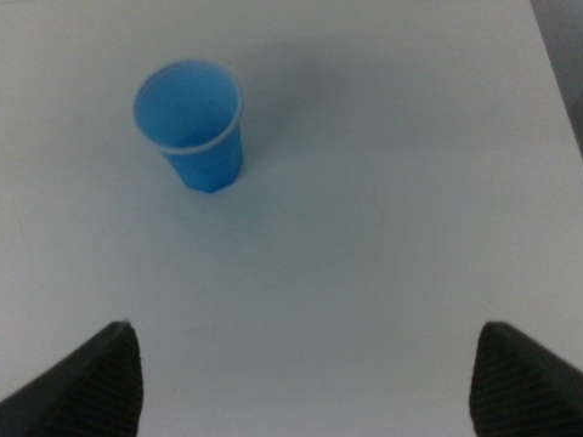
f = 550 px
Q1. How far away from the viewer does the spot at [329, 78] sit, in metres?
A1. I'd estimate 0.455 metres.

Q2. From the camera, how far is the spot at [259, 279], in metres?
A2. I'd say 0.375 metres.

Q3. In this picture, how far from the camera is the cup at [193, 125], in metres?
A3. Looks like 0.383 metres.

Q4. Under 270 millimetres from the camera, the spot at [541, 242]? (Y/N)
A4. N.

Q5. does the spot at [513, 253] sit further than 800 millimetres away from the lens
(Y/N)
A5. N.

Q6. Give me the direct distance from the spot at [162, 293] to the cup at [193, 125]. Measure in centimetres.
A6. Looks like 11.9 centimetres.

